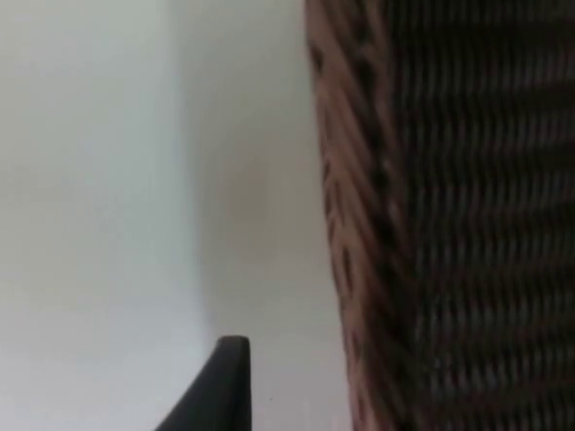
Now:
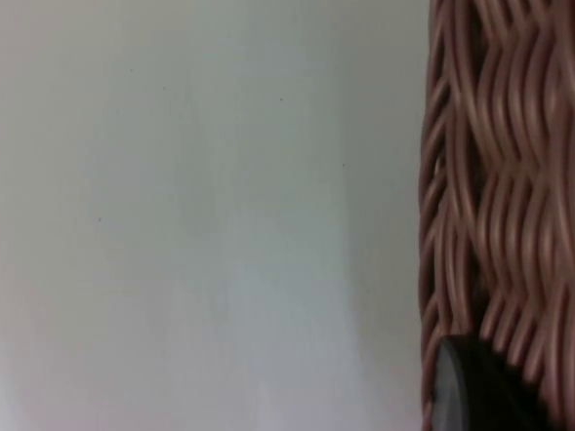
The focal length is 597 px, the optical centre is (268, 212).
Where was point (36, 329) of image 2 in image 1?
out of view
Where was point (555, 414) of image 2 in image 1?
on the gripper
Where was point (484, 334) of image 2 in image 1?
moved
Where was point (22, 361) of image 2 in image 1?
out of view
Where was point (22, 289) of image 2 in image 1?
out of view
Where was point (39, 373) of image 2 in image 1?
out of view
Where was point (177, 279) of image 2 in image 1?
out of view
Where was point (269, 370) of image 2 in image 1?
out of view
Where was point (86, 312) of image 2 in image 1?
out of view
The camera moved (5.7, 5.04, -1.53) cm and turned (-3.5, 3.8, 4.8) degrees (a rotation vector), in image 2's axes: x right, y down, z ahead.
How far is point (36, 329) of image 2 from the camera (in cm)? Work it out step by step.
Match in image 1: out of view, so can't triangulate
Estimated depth ≈ 22.2 cm
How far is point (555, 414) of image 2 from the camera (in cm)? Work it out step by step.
Match in image 1: it moves with the camera, so can't triangulate
Estimated depth ≈ 10.6 cm
